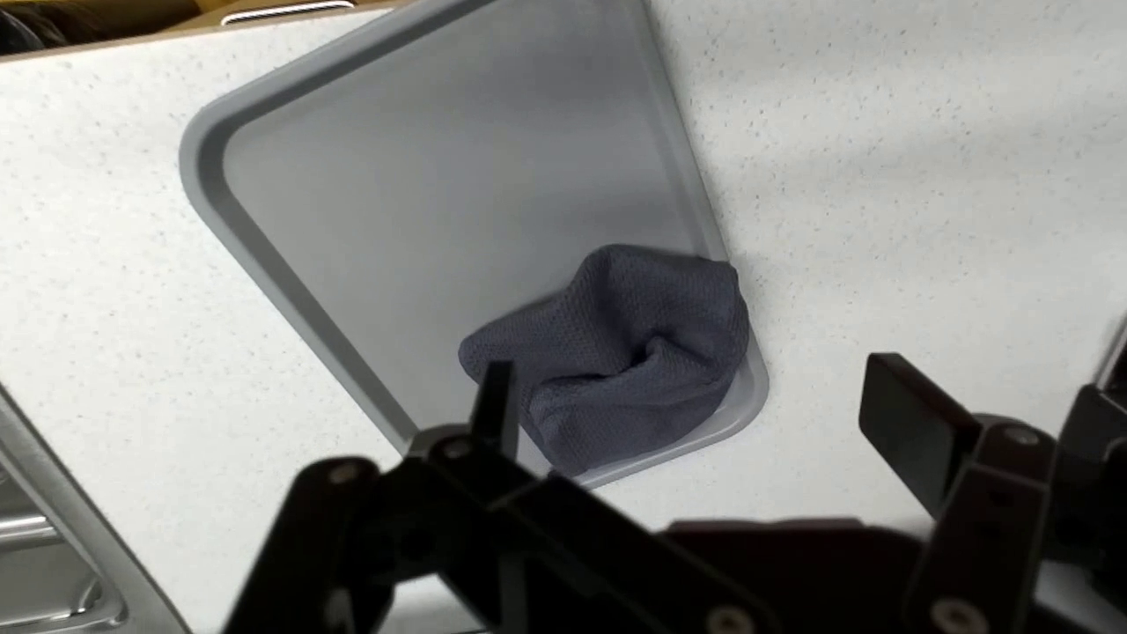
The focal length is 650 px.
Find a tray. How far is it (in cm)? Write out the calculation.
Pixel: (396, 194)
Edge pixels: (268, 296), (672, 93)
Span in pixels = √((672 − 268)² + (296 − 93)²) = 452 px
Actual span ≈ 29.7 cm
Depth = focal length × actual span / span in pixels = 650 × 29.7 / 452 = 42.7 cm
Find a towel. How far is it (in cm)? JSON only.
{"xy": [634, 343], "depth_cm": 49.8}
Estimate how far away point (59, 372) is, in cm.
47.7
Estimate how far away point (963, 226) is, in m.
0.474
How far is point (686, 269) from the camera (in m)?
0.467
